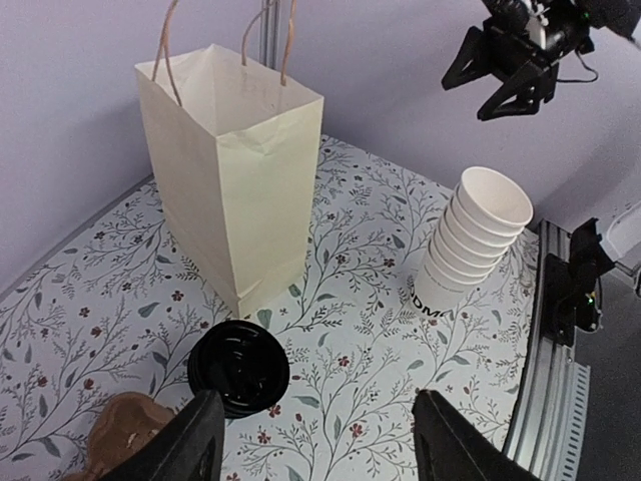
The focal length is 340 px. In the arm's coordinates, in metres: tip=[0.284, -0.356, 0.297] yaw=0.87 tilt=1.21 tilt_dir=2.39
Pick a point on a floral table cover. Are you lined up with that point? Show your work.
Floral table cover: at (107, 320)
Going straight down, the gripper lands at: (285, 472)
Error right in the picture ≈ -0.250 m
Error up in the picture ≈ 0.160 m
Picture right, in the arm's axes = (cos(yaw), sin(yaw)) = (cos(0.87), sin(0.87)) = (0.645, 0.764)
Picture up, in the arm's axes = (-sin(yaw), cos(yaw)) = (-0.764, 0.645)
Move = error right × picture right + error up × picture up = -0.250 × (0.645, 0.764) + 0.160 × (-0.764, 0.645) = (-0.283, -0.088) m
Target = tip + move = (0.284, -0.356) + (-0.283, -0.088) = (0.001, -0.444) m
Length of the move = √((-0.283)² + (-0.088)²) = 0.296 m
Lined up (within 0.02 m)? 0.296 ≥ 0.02, so no
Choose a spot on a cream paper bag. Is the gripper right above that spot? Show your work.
Cream paper bag: at (247, 179)
Going straight down, the gripper lands at: (285, 472)
Error right in the picture ≈ -0.050 m
Error up in the picture ≈ 0.196 m
Picture right, in the arm's axes = (cos(yaw), sin(yaw)) = (cos(0.87), sin(0.87)) = (0.645, 0.764)
Picture up, in the arm's axes = (-sin(yaw), cos(yaw)) = (-0.764, 0.645)
Move = error right × picture right + error up × picture up = -0.050 × (0.645, 0.764) + 0.196 × (-0.764, 0.645) = (-0.182, 0.088) m
Target = tip + move = (0.284, -0.356) + (-0.182, 0.088) = (0.102, -0.268) m
Length of the move = √((-0.182)² + 0.088²) = 0.202 m
Lined up (within 0.02 m)? 0.202 ≥ 0.02, so no
